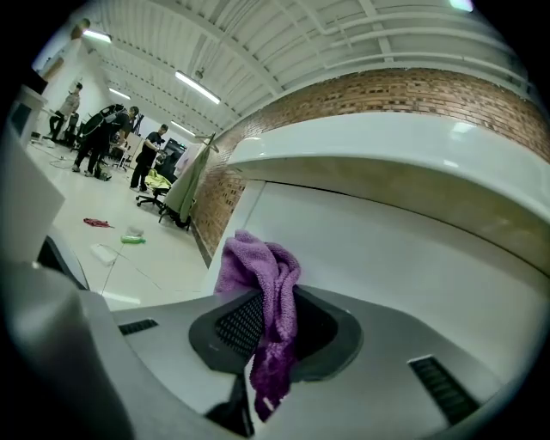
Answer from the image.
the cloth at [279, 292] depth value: 92 mm
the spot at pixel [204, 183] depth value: 2270 mm
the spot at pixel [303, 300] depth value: 81 mm
